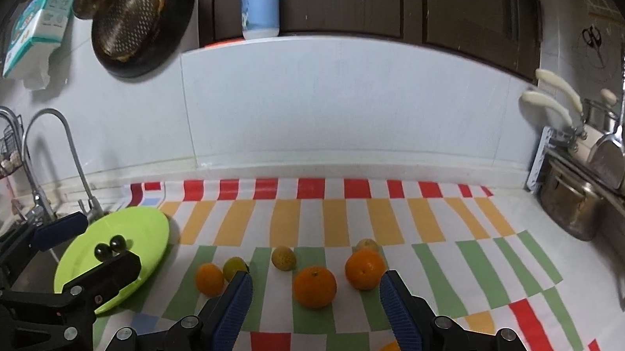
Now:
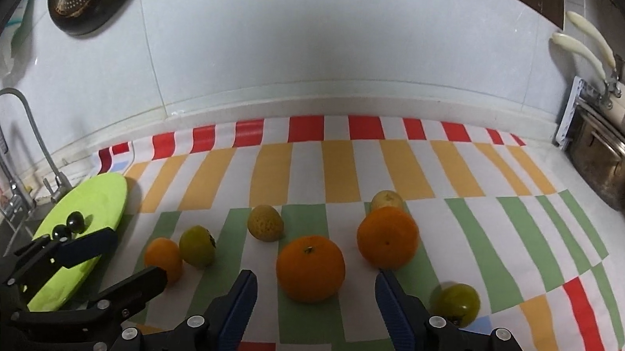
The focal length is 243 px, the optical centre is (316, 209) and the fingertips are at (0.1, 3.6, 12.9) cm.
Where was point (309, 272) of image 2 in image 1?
[314, 288]
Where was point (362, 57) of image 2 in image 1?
[357, 132]
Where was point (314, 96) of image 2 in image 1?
[317, 163]
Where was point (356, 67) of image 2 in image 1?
[352, 139]
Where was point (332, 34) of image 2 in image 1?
[334, 112]
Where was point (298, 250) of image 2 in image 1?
[307, 274]
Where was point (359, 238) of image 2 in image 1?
[346, 269]
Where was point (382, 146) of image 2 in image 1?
[368, 204]
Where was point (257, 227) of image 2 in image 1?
[279, 260]
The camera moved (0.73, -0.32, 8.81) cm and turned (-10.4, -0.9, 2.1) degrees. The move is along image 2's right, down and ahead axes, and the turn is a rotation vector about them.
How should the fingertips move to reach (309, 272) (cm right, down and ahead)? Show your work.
In image 1: (314, 288)
Lens distortion: too large to triangulate
Depth ≈ 12.8 cm
Right of the camera = (x - centre x) × depth / focal length = (309 - 316) × 12.8 / 243 = -0.4 cm
Down from the camera = (y - centre y) × depth / focal length = (272 - 209) × 12.8 / 243 = 3.3 cm
Offset = (right, down, depth) - fingertips = (-0.4, 3.3, 12.8) - (0.1, 3.6, 12.9) = (-0.5, -0.3, -0.1) cm
Between the fingers? yes
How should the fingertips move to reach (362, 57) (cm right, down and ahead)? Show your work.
In image 1: (357, 132)
Lens distortion: too large to triangulate
Depth ≈ 25.6 cm
Right of the camera ≈ 5.8 cm
Down from the camera ≈ -19.0 cm
Offset = (right, down, depth) - fingertips = (5.8, -19.0, 25.6) - (0.1, 3.6, 12.9) = (5.7, -22.6, 12.7) cm
Between the fingers? no
